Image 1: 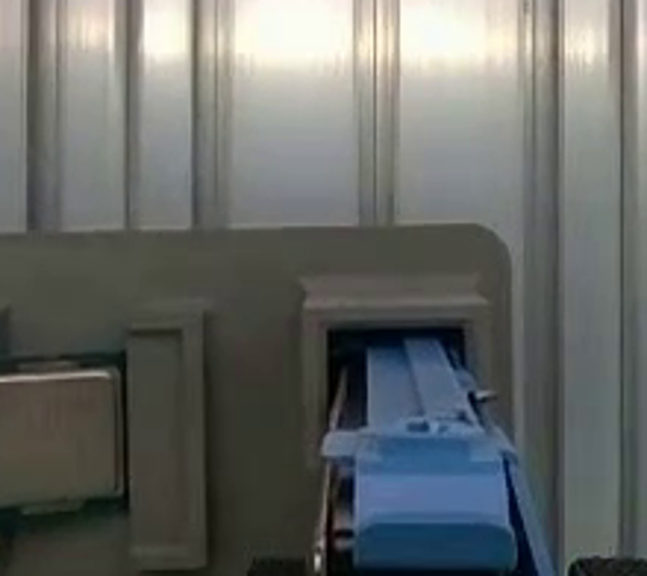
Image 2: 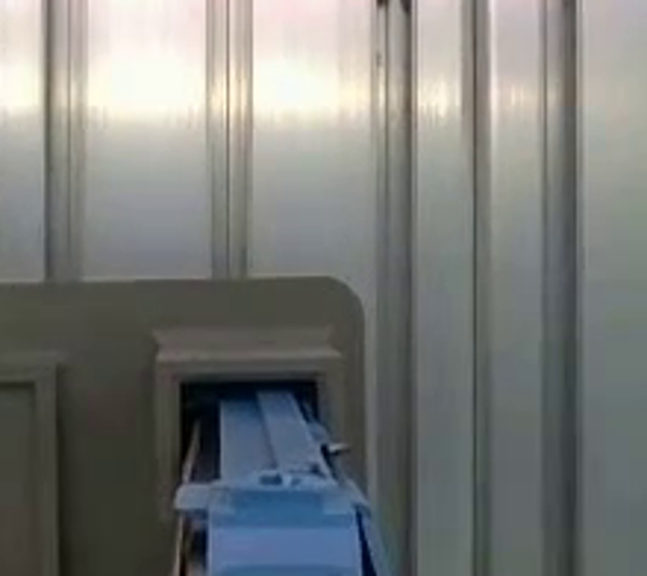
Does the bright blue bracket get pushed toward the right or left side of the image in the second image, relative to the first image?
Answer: Left.
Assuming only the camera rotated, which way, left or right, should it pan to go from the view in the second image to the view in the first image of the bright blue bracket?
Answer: Left.
